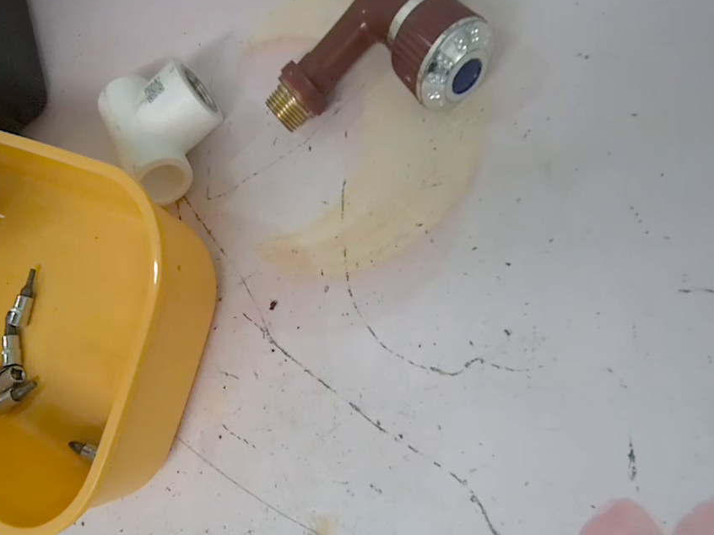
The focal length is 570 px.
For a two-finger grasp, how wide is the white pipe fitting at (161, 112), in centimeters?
5.9 cm.
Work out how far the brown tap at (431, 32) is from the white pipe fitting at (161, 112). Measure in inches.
5.4 in.
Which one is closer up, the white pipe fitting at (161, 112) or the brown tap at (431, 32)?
The brown tap.
